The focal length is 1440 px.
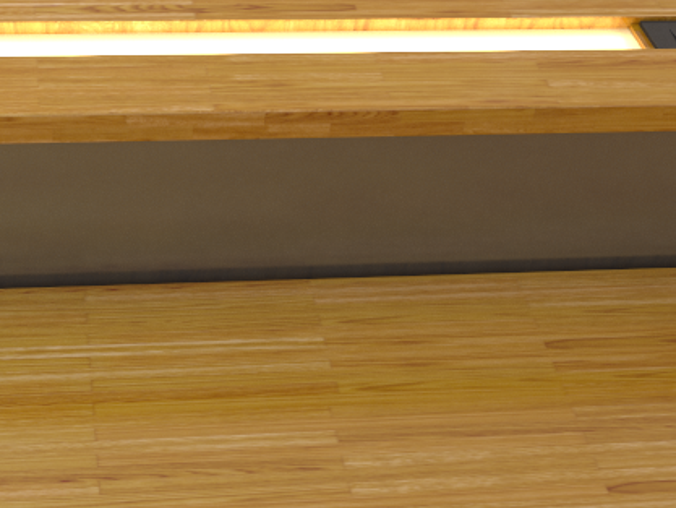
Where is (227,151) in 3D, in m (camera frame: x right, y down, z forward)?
(-0.16, -0.14, 2.03)

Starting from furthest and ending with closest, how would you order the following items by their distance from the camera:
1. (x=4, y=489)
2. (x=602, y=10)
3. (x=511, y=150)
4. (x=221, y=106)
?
(x=602, y=10) > (x=511, y=150) > (x=221, y=106) > (x=4, y=489)

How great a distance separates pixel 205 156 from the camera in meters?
2.03

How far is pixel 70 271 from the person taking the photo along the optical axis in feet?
6.97

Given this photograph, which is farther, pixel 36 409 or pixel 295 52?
pixel 295 52

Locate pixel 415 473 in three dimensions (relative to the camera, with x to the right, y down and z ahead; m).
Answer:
(0.10, 0.29, 1.94)

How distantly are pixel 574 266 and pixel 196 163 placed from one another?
65 centimetres

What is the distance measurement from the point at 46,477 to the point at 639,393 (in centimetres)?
85

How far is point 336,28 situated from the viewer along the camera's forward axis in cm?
220

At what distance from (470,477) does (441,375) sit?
0.61 feet

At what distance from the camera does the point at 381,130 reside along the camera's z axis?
2.05 m

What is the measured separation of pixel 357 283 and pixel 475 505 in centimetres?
44

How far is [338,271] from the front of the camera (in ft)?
7.31

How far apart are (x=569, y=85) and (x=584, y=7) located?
9.3 inches

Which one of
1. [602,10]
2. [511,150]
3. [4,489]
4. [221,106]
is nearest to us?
[4,489]

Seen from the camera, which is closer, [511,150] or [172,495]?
[172,495]

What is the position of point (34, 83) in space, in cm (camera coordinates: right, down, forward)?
(-42, -24, 197)

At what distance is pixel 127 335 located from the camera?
6.76 feet

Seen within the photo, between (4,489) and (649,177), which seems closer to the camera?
(4,489)

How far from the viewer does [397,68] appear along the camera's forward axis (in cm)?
210

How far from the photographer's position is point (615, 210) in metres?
2.25

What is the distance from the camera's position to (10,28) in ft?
6.85

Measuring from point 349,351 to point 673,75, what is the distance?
2.07ft
